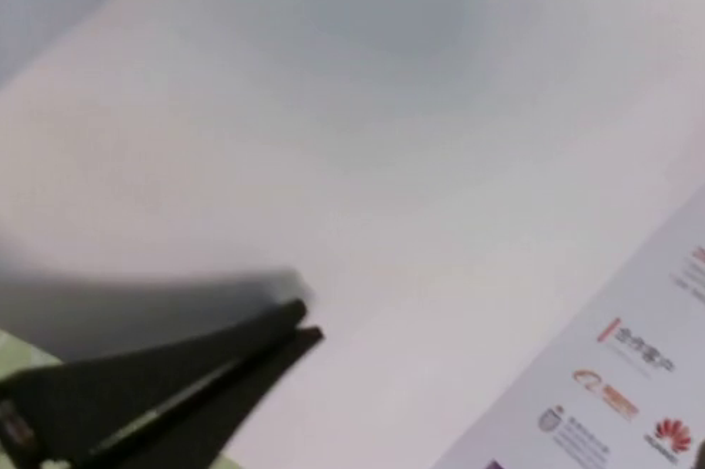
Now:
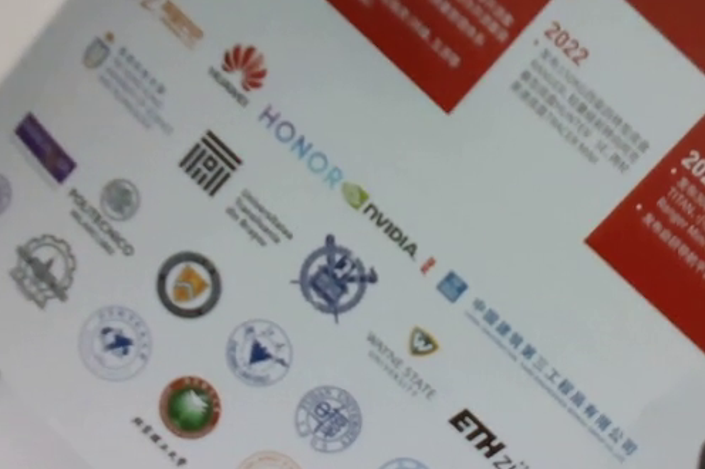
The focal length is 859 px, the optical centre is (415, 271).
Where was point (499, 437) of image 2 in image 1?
out of view
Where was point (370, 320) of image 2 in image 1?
out of view
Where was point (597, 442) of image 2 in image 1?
out of view
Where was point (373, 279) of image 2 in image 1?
out of view
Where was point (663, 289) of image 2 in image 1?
out of view
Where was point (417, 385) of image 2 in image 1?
out of view
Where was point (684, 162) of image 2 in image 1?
out of view
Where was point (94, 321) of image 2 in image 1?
out of view
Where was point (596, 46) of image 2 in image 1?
out of view
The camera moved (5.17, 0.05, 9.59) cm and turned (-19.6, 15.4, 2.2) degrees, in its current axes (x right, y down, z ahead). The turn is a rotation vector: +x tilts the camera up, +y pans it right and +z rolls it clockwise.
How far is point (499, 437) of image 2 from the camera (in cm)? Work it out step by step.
Same point in image 1: out of view, so can't triangulate
Depth ≈ 22.0 cm
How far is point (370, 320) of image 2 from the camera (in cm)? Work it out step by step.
Same point in image 1: out of view, so can't triangulate
Depth ≈ 22.4 cm
